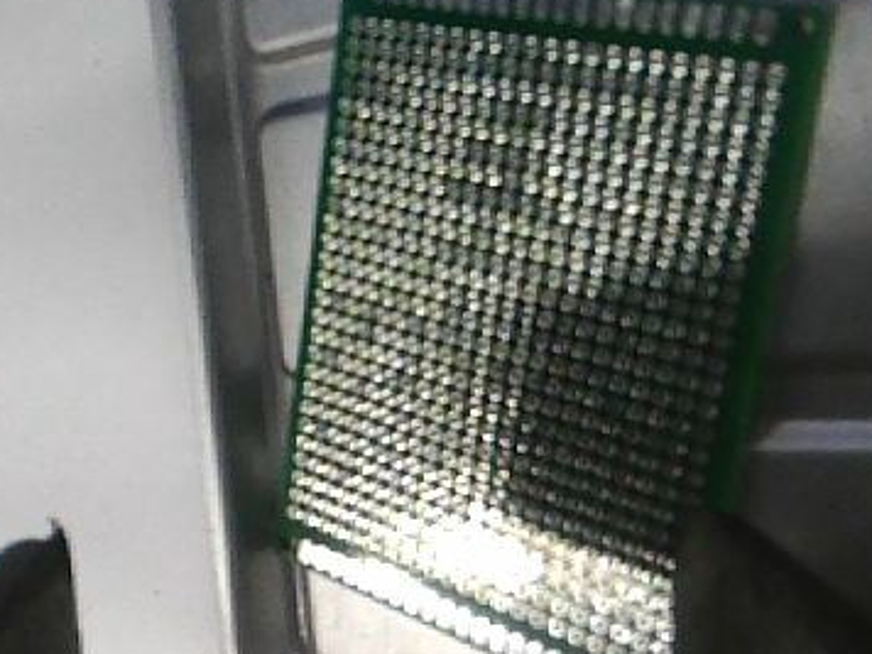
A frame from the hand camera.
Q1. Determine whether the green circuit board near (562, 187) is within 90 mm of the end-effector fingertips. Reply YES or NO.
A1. YES

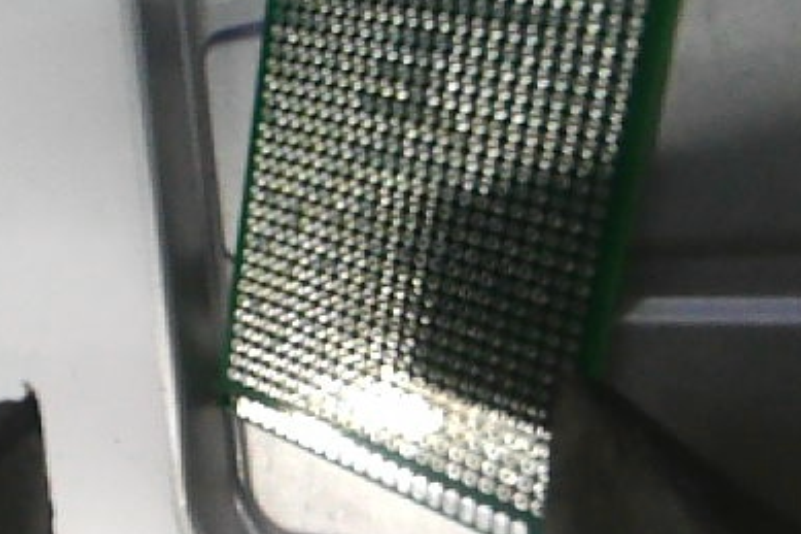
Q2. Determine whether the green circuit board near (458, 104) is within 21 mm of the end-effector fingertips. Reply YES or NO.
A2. NO

